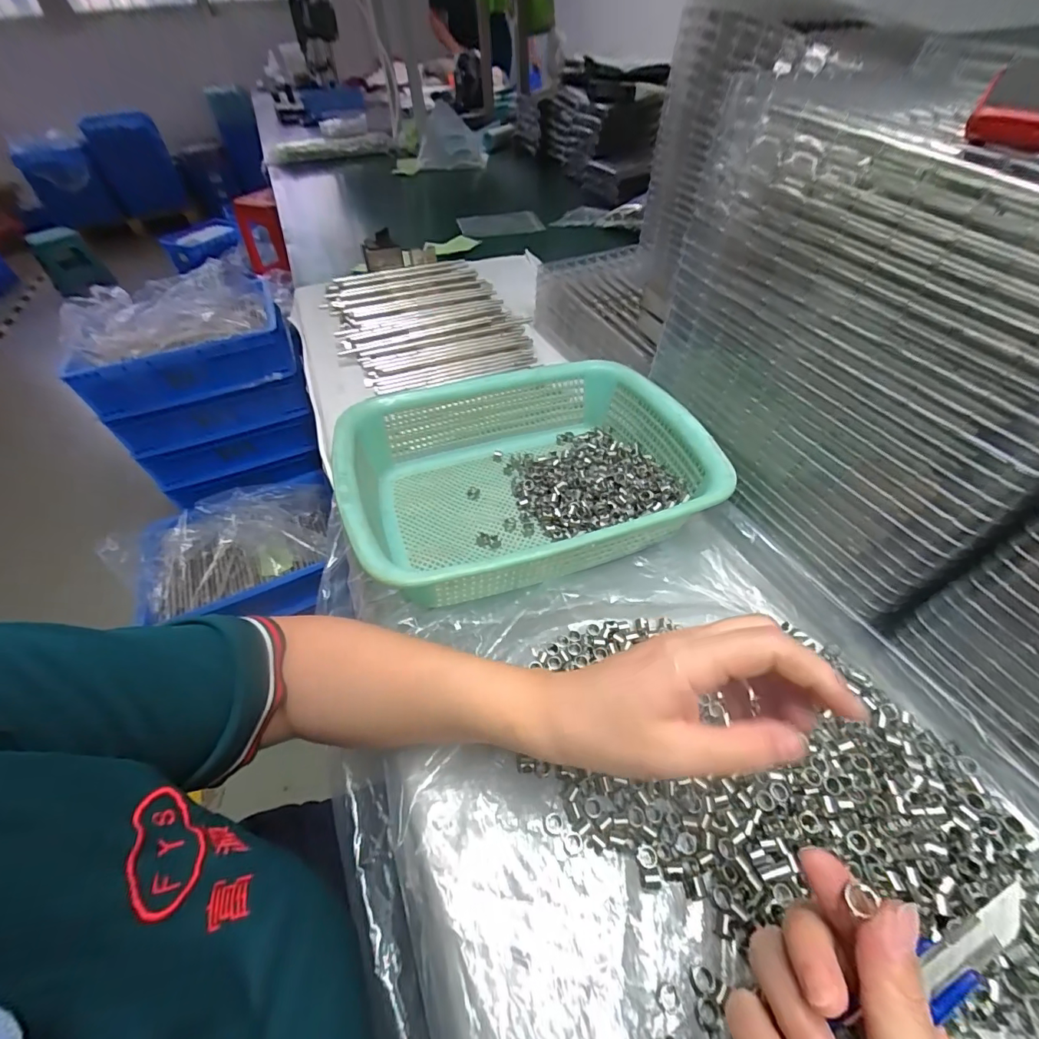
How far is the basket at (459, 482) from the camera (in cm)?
40.5
